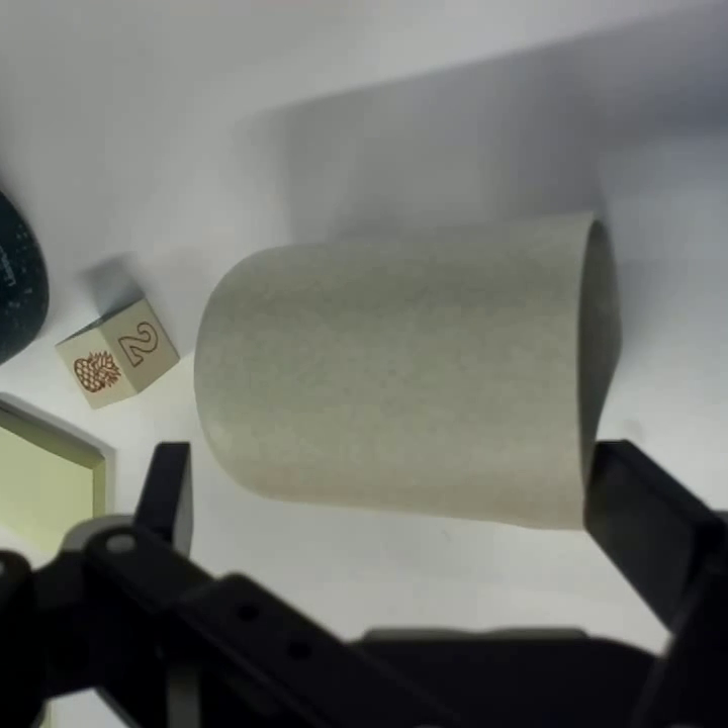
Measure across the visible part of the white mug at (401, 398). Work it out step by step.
True span ≈ 7.1 cm
Edge pixels: (389, 510), (420, 230)
Span in pixels = sqrt((420 - 389)^2 + (510 - 230)^2) = 282 px
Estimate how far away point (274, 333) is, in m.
0.187
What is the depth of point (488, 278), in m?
0.164
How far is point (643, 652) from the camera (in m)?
0.095
